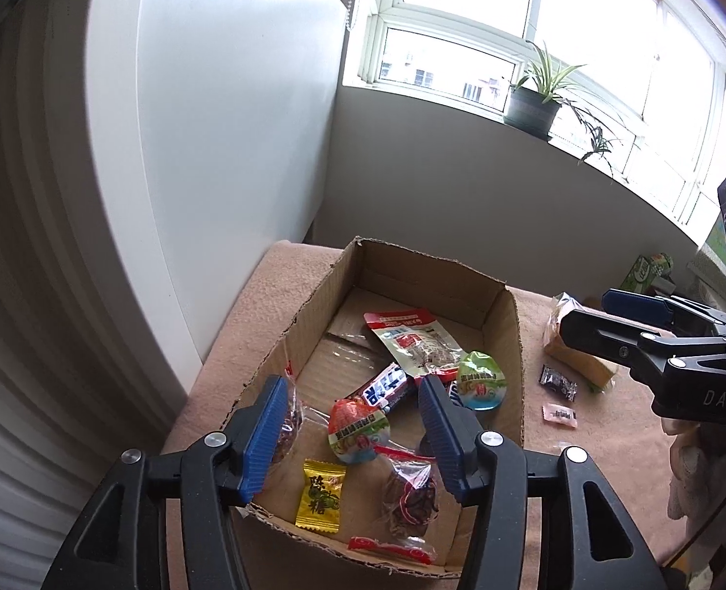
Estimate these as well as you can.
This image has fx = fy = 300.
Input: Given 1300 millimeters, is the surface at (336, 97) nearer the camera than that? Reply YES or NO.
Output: YES
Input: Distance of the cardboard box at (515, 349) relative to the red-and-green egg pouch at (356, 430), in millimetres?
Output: 146
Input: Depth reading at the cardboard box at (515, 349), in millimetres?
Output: 221
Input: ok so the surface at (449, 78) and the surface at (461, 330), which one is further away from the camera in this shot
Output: surface at (449, 78)
